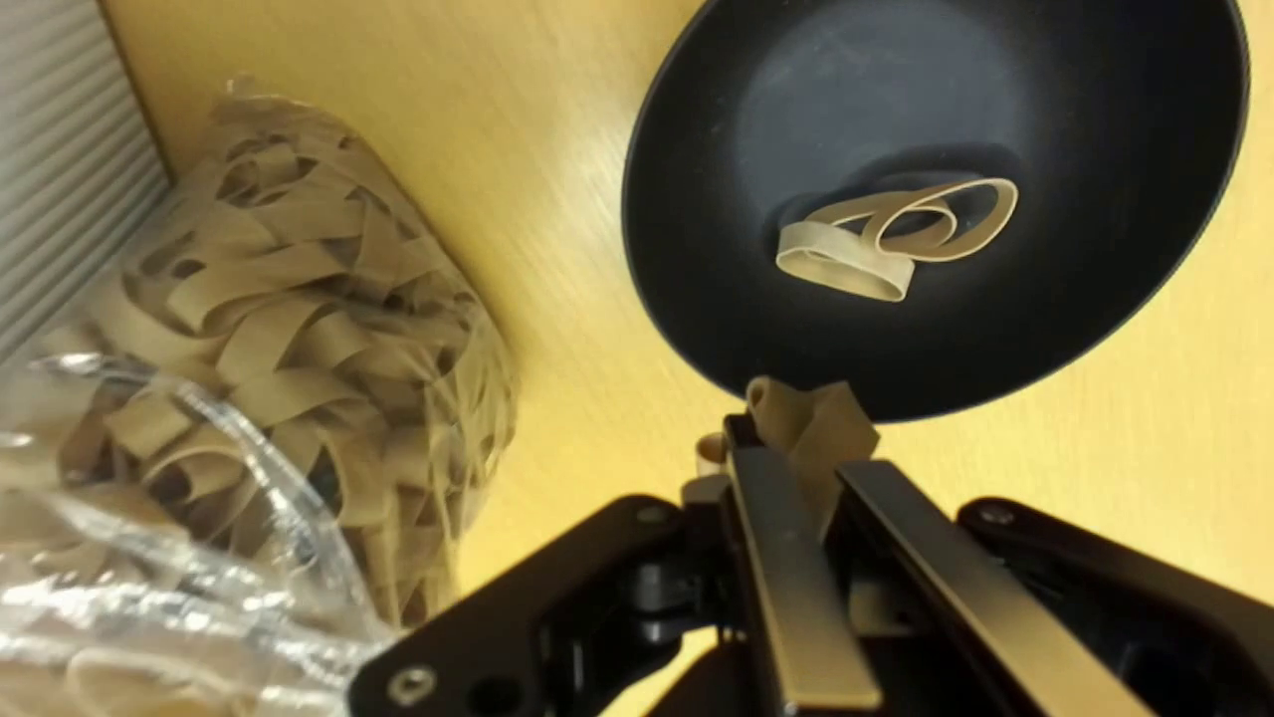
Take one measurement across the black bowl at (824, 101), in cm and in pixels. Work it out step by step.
True size ~ 16.7 cm
Edges: (623, 210), (1212, 210)
Size in pixels = 1212 - 623 = 589 px
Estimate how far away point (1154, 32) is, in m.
0.20
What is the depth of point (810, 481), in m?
0.14
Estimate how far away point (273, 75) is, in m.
0.26
